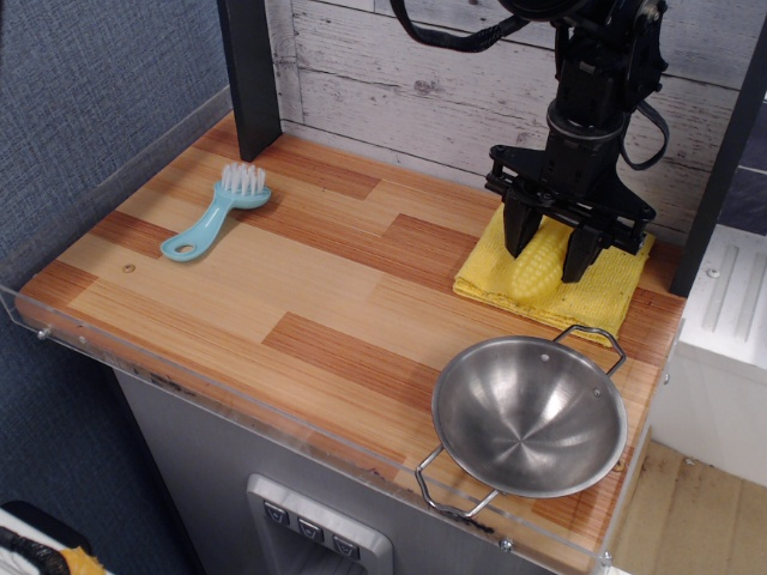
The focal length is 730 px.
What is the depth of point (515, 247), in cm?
46.1
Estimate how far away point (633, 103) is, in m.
0.367
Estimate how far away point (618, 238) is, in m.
0.416
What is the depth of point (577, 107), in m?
0.373
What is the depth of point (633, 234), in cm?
41.0
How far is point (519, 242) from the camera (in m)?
0.457
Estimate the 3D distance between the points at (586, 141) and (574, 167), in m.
0.024
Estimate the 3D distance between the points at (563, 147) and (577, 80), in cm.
4.0
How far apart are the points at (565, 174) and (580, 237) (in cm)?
4.0
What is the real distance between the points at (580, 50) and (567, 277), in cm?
14.1
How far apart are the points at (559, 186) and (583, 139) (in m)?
0.042
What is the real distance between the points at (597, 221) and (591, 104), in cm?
7.6
